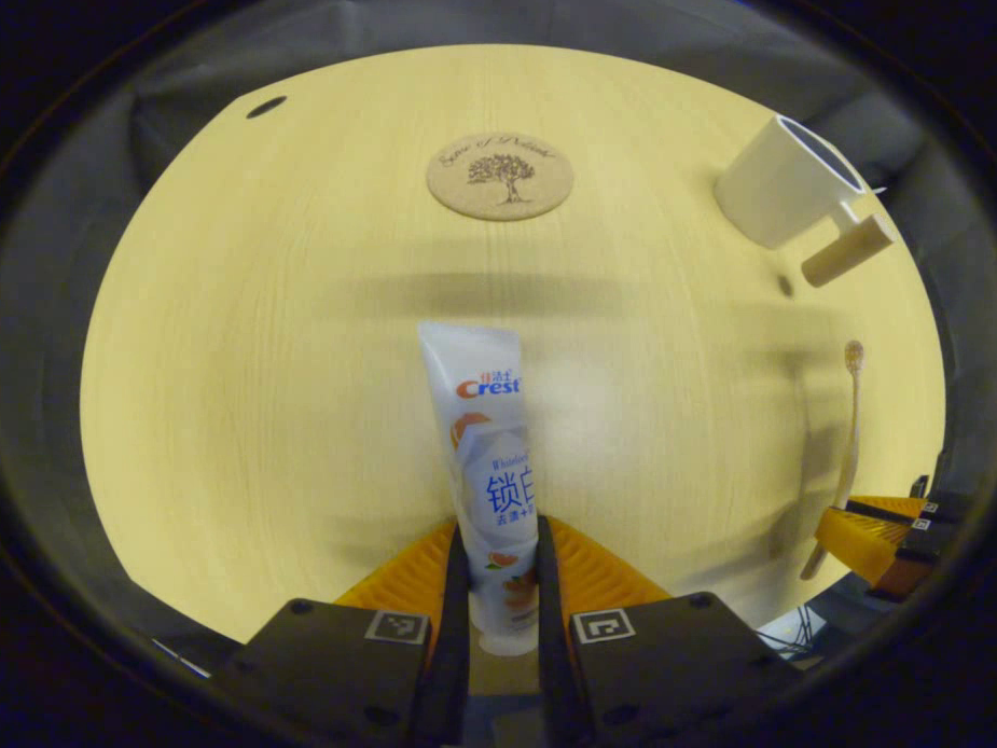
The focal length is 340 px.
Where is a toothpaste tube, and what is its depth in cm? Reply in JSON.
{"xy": [484, 446], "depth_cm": 10.4}
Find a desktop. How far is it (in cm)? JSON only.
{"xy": [265, 403], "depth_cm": 14.8}
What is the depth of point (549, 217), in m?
0.182
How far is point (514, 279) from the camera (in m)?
0.170
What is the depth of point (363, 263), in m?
0.168
